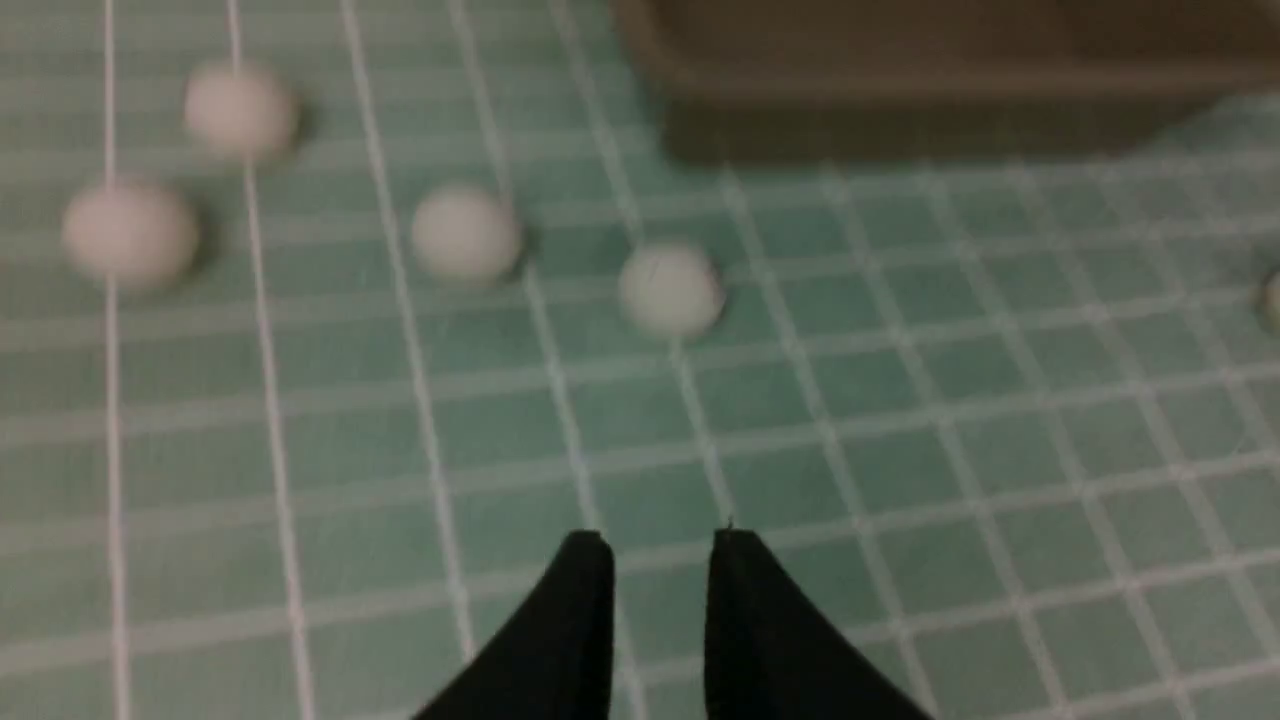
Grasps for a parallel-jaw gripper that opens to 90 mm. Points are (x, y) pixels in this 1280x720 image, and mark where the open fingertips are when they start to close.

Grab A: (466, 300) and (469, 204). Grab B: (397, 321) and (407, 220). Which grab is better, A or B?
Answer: A

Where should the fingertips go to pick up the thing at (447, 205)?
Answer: [[391, 268], [546, 231]]

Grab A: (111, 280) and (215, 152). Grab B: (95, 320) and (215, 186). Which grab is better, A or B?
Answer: B

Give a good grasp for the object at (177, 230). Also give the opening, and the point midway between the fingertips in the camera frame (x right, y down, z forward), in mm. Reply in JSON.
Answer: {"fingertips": [[50, 273], [223, 223]], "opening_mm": 67, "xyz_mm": [-209, -51, 376]}

